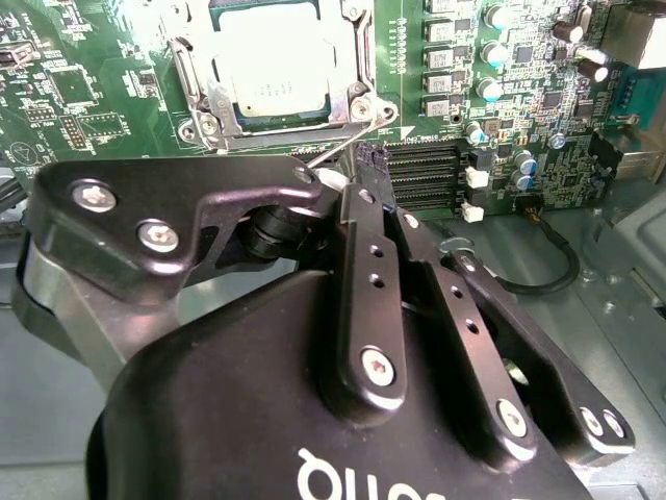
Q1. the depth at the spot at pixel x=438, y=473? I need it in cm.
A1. ~6.5 centimetres.

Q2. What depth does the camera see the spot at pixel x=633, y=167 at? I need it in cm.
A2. ~18.0 centimetres.

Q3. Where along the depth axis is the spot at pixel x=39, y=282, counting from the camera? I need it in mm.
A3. ~73 millimetres.

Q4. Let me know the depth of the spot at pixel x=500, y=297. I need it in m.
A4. ~0.119 metres.

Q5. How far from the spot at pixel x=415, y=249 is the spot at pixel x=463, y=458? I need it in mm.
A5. ~61 millimetres.

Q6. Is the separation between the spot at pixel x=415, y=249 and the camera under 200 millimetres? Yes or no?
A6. Yes.

